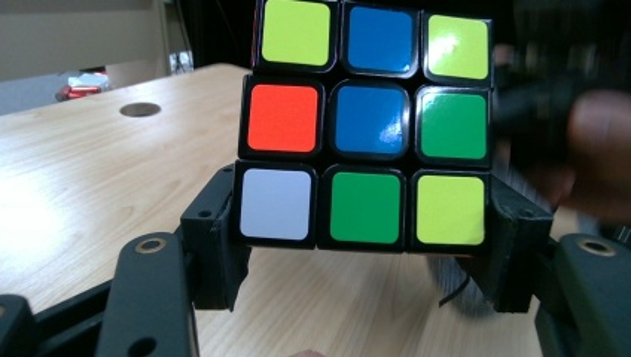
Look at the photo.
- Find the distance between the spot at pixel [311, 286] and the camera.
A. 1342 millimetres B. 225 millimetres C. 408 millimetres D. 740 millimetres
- B
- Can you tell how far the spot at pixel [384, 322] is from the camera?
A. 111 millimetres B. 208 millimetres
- B
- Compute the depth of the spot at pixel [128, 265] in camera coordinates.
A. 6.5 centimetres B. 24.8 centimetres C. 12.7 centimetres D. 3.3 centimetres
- A
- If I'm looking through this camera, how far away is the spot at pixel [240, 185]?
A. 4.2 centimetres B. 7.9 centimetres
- B
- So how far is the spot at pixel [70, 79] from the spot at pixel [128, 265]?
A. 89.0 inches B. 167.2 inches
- A
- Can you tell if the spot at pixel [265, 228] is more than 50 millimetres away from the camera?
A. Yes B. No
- A
